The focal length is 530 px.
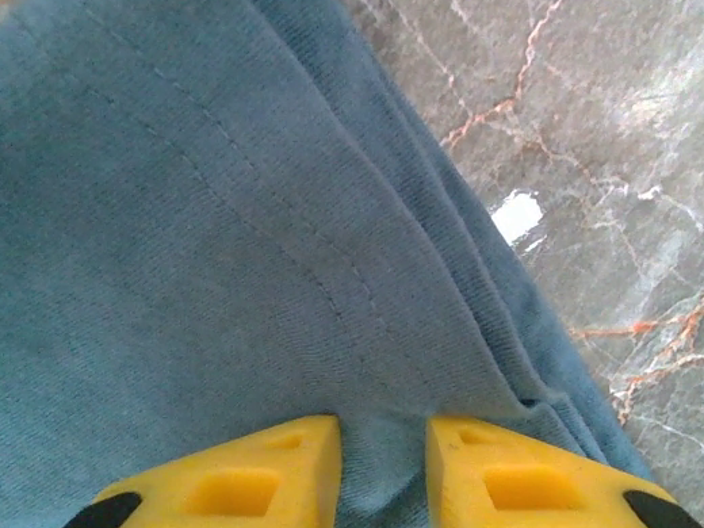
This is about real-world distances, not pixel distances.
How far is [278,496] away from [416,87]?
0.058m

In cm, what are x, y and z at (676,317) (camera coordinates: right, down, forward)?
(6.1, 1.0, 9.6)

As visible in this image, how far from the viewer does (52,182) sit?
0.074m

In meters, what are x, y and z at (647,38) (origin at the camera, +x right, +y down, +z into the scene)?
(0.046, -0.035, 0.077)

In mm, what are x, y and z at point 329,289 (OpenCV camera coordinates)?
(-3, 4, 81)

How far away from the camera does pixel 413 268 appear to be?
0.080 meters

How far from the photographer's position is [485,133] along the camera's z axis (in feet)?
0.262

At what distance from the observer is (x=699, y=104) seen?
0.082 metres

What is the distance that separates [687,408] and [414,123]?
0.265ft

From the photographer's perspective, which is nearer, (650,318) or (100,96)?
(100,96)

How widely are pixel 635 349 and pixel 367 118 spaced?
6.7 centimetres

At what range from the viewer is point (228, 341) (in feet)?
0.277

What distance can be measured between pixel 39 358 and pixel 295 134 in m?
0.052

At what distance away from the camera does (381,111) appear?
7.5cm

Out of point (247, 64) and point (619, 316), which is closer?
point (247, 64)

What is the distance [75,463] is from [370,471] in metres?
0.049

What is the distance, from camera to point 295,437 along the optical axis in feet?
0.266

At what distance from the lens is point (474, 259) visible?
0.082 meters

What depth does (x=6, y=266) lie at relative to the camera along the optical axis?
7.7 cm

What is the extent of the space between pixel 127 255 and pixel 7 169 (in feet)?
0.062
